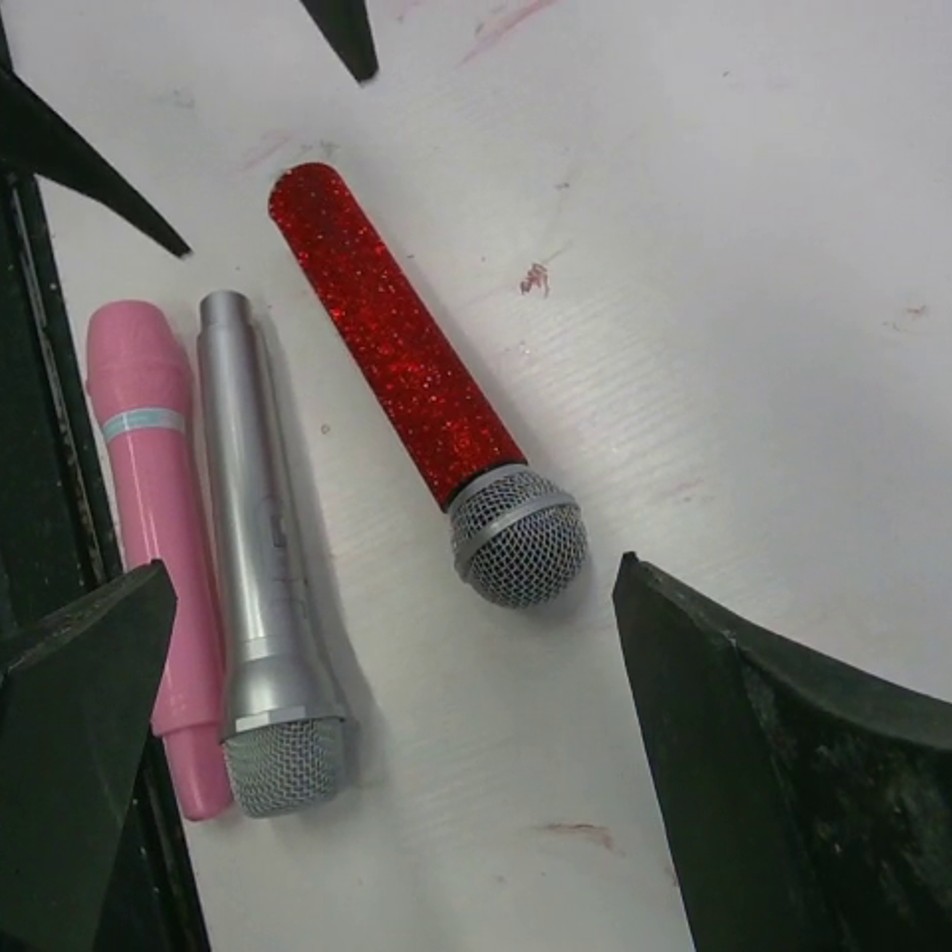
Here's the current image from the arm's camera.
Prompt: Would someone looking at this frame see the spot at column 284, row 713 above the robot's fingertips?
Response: No.

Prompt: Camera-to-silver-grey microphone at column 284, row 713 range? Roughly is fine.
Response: 0.28 metres.

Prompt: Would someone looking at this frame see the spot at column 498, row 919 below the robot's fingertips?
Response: Yes.

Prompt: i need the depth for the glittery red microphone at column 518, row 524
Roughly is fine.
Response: 0.27 metres.

